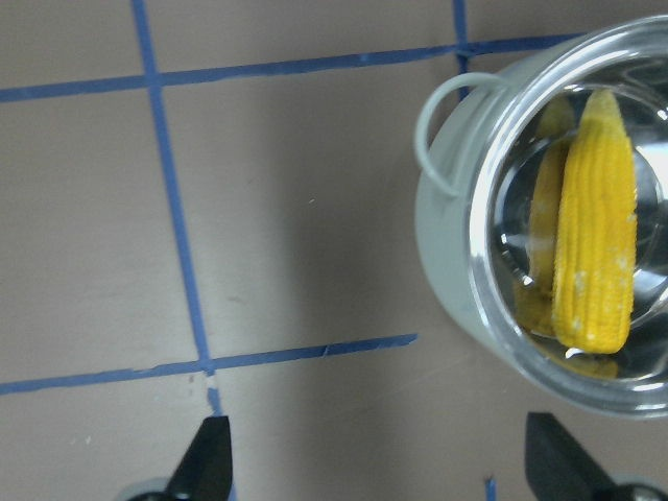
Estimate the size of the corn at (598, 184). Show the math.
Physical size ≈ 18.0 cm
Edges: (590, 352), (603, 89)
Size in the image = √((603 - 590)² + (352 - 89)²) = 263 px
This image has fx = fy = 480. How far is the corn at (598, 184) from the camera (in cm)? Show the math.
Depth = focal length · physical size / size in the image = 480 · 18.0 / 263 = 32.9 cm
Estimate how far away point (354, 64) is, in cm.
38.2
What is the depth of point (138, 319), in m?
0.406
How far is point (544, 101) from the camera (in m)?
0.268
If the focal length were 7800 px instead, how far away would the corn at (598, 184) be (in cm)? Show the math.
Depth = focal length · physical size / size in the image = 7800 · 18.0 / 263 = 533.8 cm
